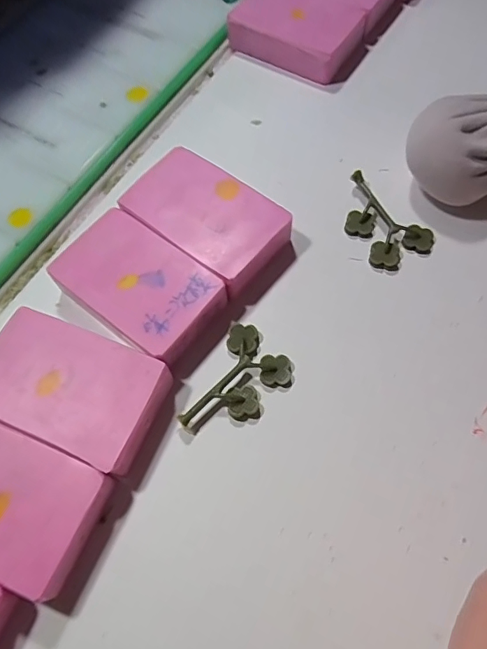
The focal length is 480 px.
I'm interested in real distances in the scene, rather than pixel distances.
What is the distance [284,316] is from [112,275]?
7.7 cm

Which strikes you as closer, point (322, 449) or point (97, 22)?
point (322, 449)

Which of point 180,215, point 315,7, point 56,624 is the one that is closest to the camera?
point 56,624

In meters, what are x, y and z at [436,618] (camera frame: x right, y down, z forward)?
(0.066, 0.100, 0.163)

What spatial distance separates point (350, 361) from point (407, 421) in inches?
1.28

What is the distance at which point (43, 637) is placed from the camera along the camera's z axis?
165 millimetres

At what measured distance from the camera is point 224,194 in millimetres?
219

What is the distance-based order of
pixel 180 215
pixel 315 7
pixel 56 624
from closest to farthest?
pixel 56 624 → pixel 180 215 → pixel 315 7

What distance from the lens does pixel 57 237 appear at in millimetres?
239

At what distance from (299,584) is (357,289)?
0.124m

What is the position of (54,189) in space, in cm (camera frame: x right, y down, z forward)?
(-9.4, -6.8, 23.8)

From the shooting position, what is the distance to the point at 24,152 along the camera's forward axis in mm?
248

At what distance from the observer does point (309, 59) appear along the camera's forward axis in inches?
10.37

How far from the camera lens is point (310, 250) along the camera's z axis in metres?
0.227

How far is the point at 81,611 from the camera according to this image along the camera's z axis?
16.9 centimetres

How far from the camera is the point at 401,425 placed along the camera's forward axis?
19.1 cm

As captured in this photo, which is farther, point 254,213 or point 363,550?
point 254,213

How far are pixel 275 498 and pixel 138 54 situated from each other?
0.254 meters

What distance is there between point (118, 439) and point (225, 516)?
5.0 centimetres

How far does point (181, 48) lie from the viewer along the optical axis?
0.920 ft

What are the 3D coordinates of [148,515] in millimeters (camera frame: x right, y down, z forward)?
(-36, 72, 181)

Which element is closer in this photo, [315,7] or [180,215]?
[180,215]

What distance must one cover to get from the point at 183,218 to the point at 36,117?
114 mm
